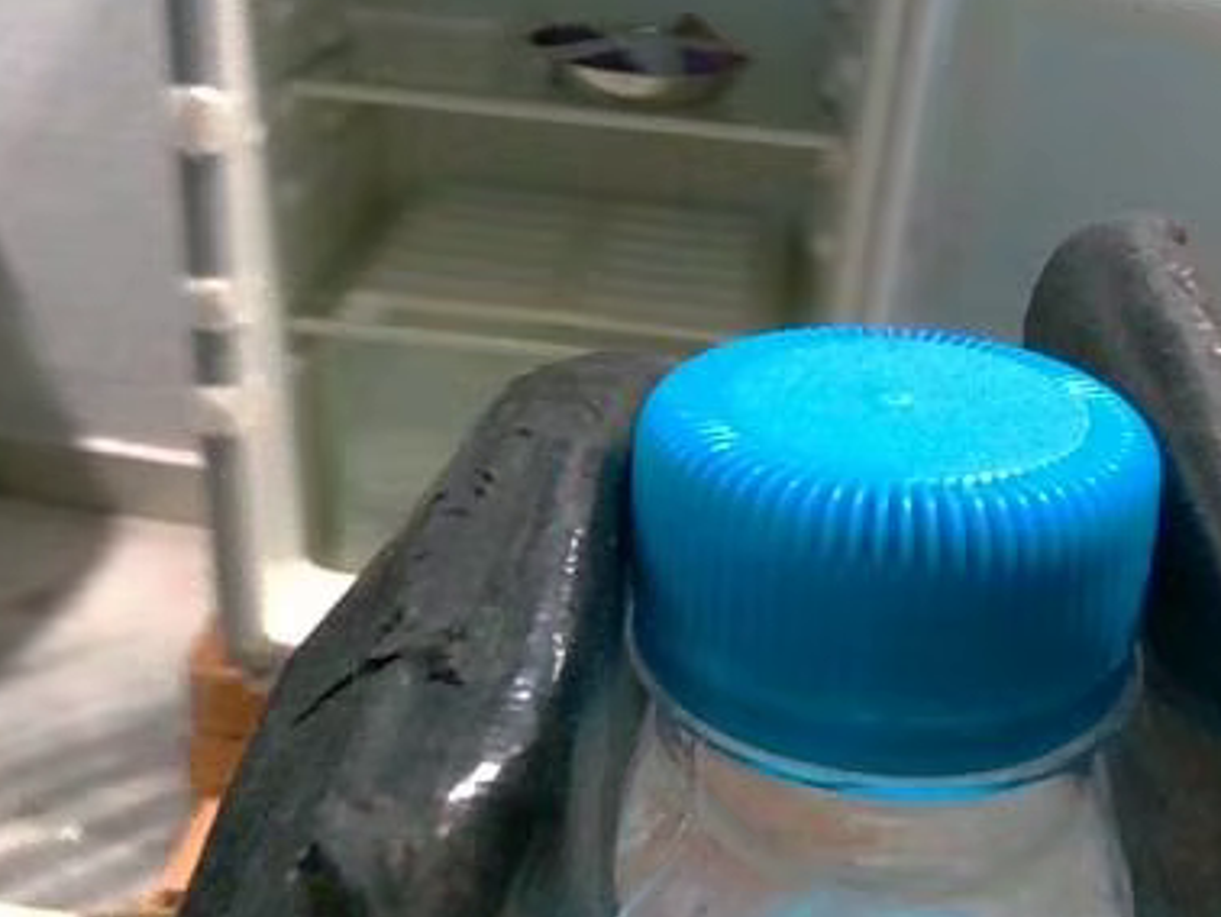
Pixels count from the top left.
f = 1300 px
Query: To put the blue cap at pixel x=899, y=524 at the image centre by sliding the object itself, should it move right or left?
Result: left
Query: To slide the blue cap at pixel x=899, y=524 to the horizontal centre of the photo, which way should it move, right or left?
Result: left
